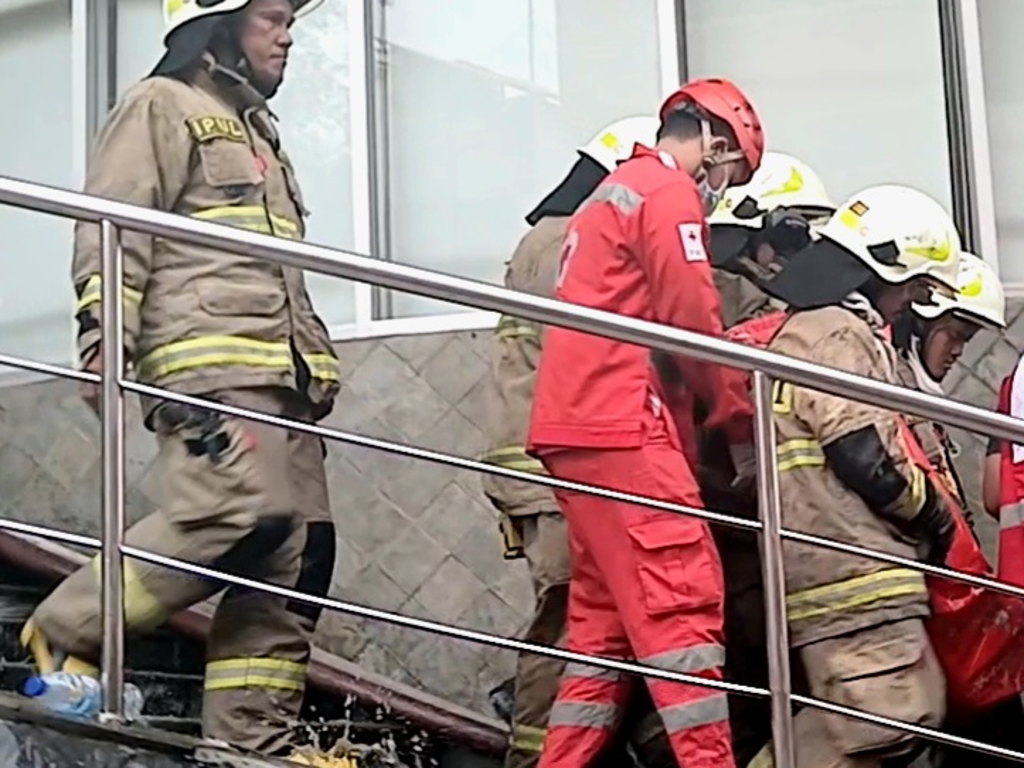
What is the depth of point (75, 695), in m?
4.105
